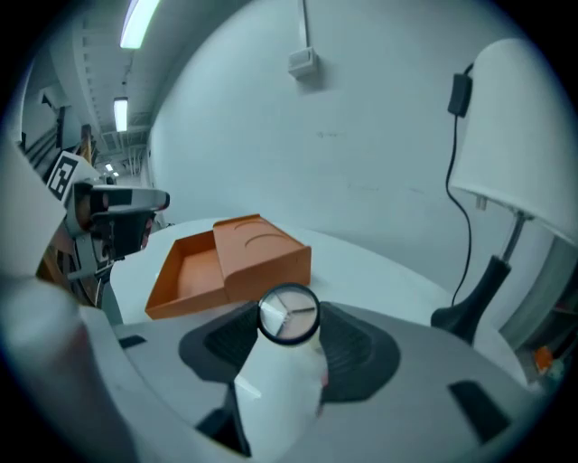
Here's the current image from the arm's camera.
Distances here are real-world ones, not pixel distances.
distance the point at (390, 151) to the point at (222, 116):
0.768 m.
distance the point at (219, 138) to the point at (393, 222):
0.871 m.
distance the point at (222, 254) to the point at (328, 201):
0.344 m.
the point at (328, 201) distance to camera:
0.425 m.
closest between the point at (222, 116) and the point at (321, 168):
The point at (321, 168).
